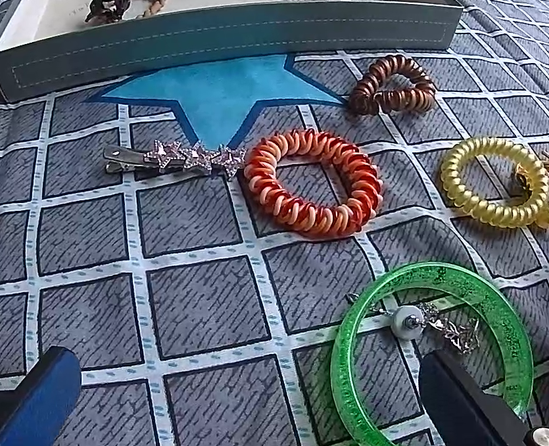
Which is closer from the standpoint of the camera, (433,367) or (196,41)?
(433,367)

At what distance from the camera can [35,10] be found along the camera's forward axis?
23.7 centimetres

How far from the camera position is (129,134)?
0.178 m

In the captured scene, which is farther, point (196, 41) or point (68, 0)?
point (68, 0)

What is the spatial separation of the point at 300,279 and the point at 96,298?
75 millimetres

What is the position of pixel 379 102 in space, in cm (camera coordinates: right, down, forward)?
(5.0, -5.7, 18.3)

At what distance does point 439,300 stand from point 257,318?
0.069m

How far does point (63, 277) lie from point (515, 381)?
17.2 centimetres

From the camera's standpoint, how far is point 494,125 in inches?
8.22

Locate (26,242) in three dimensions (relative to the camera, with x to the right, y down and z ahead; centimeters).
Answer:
(-10.0, 0.8, 14.2)

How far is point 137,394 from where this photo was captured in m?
0.117

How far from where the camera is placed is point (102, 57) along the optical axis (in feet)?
0.623

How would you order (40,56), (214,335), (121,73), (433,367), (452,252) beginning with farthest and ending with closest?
(121,73) > (40,56) > (452,252) > (214,335) > (433,367)

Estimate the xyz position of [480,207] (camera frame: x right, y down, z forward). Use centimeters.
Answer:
(9.1, -0.7, 16.2)

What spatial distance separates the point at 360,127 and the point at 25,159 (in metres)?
0.162

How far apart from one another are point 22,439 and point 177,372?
0.200 feet

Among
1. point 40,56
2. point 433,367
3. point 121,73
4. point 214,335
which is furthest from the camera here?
point 121,73

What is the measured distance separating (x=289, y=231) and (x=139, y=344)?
69 mm

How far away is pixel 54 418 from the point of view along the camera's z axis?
8.3cm

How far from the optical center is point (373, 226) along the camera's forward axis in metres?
0.161

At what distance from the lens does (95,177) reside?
0.543 feet

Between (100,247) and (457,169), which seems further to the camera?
(457,169)

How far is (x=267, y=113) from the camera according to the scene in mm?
191
